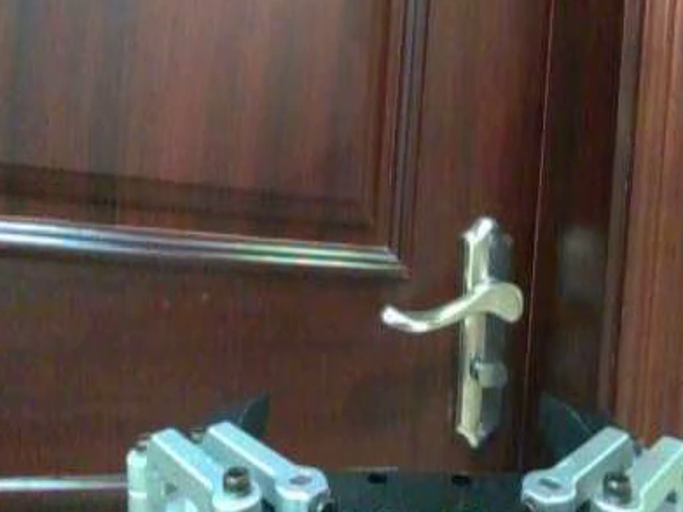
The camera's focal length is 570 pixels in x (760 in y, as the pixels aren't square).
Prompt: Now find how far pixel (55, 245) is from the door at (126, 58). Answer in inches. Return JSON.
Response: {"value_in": 4.4}

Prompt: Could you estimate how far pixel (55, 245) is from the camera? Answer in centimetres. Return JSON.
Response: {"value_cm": 41.1}

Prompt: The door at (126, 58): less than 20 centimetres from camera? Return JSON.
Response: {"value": false}

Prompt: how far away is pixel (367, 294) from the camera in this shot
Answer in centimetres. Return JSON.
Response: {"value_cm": 46.3}

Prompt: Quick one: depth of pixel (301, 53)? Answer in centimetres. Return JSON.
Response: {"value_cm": 43.9}

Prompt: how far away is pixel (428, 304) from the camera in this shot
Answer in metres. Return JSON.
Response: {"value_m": 0.475}

